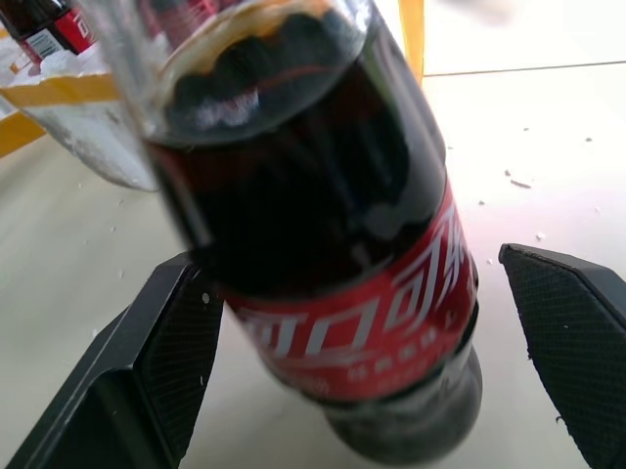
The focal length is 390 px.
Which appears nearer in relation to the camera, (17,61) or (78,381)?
(78,381)

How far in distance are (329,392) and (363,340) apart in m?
0.016

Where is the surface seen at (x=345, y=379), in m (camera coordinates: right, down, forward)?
(0.007, 0.028, 0.073)

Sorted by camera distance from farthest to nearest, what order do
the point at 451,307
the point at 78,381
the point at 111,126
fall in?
1. the point at 111,126
2. the point at 451,307
3. the point at 78,381

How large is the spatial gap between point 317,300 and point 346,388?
0.073 feet

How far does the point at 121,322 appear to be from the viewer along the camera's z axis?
0.065 metres

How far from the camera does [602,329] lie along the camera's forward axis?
0.210 ft

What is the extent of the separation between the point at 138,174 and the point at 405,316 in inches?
9.77

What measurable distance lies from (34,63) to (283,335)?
0.279m

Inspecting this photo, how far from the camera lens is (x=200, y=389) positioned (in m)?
0.073

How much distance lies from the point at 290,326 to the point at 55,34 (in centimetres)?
28.3

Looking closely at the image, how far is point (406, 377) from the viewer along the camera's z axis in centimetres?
7.6

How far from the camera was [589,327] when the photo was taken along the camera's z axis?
2.63 inches

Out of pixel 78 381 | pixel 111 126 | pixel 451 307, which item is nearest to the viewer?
pixel 78 381

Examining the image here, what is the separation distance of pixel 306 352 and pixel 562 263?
54 mm

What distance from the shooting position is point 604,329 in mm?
63

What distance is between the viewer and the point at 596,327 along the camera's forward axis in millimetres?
65

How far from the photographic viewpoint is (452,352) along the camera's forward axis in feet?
0.275

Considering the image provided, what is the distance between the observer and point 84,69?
0.237 meters

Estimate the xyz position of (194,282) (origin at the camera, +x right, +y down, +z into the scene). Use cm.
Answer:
(-2.2, 0.9, 7.4)

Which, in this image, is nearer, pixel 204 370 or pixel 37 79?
pixel 204 370

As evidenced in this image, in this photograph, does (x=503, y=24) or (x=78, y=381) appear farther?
(x=503, y=24)

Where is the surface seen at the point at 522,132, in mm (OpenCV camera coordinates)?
(113, -54, 204)
